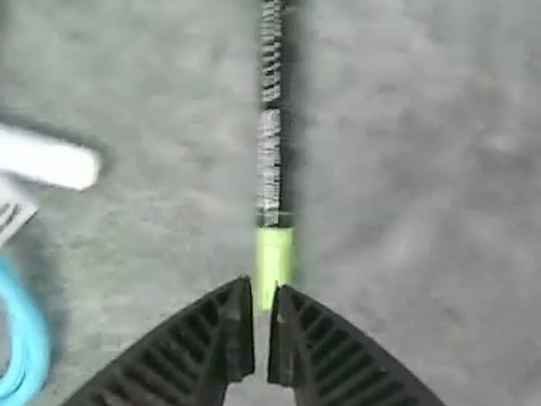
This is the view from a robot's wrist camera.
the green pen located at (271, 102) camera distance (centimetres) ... 19.7
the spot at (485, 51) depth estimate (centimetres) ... 19.7
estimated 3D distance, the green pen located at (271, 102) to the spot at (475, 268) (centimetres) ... 8.5
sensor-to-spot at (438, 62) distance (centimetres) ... 19.7
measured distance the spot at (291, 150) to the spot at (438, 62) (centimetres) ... 5.4
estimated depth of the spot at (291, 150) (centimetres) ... 19.8
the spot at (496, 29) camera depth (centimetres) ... 19.7
